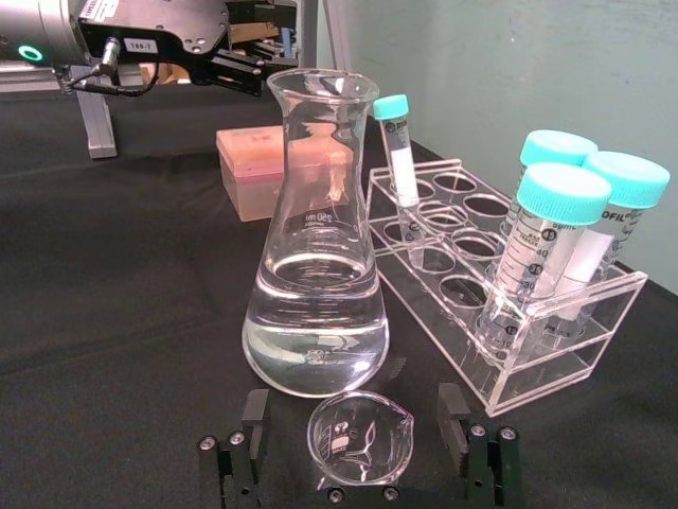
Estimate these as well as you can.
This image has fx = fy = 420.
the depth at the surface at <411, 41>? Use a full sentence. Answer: The camera's distance to the surface at <411, 41> comes out to 106.2 centimetres.
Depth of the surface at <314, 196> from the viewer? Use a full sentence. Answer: From where the picture was taken, the surface at <314, 196> is about 18.2 centimetres away.
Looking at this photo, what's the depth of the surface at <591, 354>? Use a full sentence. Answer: The surface at <591, 354> sits 24.2 centimetres from the camera.
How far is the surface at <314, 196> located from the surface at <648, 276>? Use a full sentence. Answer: Going straight from the surface at <314, 196> to the surface at <648, 276> covers 72.3 centimetres.
